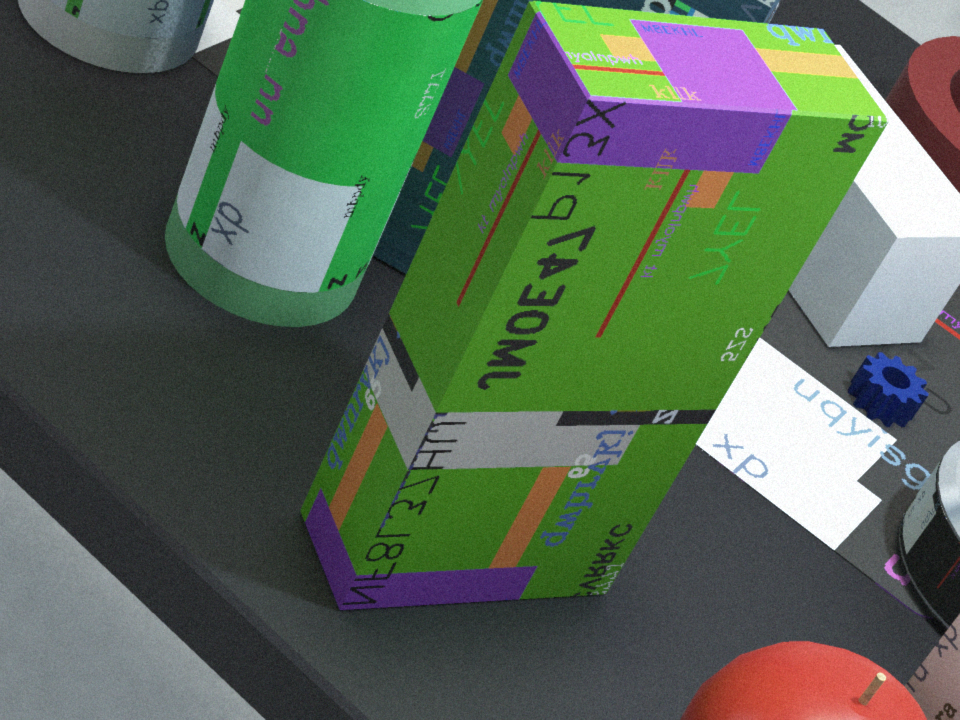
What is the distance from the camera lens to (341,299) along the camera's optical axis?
0.691 m

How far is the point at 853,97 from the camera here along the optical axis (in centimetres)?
53.7

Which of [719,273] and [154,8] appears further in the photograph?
[154,8]

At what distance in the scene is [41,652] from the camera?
1.631 meters

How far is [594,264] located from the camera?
1.758 feet

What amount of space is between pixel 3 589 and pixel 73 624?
6.0 centimetres

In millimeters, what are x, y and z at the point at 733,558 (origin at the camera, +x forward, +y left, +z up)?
(681, -79, -62)

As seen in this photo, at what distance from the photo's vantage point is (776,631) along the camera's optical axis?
0.664 m

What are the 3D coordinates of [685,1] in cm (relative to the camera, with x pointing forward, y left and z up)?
(63.7, -6.0, 10.5)

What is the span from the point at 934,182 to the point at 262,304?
0.257 m

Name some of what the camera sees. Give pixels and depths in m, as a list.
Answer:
- box (583,301): 0.545 m

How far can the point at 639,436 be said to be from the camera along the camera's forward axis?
0.595m

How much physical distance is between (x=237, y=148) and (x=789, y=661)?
22.4 centimetres

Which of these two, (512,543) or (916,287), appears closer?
(512,543)

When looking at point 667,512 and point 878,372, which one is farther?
point 878,372

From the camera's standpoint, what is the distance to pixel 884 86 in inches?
37.13

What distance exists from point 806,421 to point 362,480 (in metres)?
0.210

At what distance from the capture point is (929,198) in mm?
772
